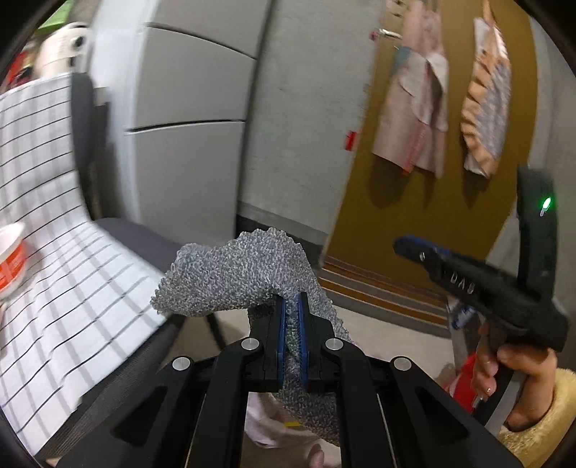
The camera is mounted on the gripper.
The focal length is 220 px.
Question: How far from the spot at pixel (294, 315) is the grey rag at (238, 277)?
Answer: Somewhere around 3.8 cm.

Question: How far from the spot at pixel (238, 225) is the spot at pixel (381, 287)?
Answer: Somewhere around 76.5 cm.

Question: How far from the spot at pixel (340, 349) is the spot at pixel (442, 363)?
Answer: Somewhere around 94.5 cm.

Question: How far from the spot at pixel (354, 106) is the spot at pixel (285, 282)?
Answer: Somewhere around 80.4 cm.

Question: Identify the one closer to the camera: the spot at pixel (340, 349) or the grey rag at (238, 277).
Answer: The spot at pixel (340, 349) is nearer.

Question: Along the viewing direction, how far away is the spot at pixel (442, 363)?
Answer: Approximately 65.0 cm.

